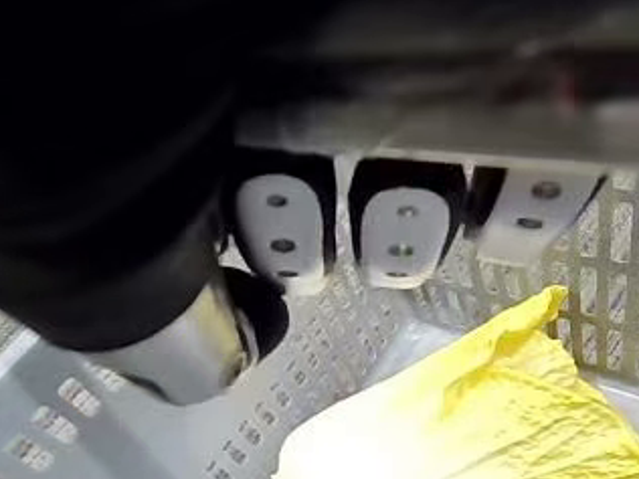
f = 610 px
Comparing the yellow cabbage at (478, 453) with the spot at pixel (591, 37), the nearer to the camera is the spot at pixel (591, 37).
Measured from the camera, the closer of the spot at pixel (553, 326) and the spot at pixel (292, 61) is the spot at pixel (292, 61).
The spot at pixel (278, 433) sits 12.4 inches from the camera.
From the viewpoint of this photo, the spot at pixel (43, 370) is 8.5 inches away.
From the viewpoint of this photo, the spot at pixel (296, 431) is 12.6 inches away.
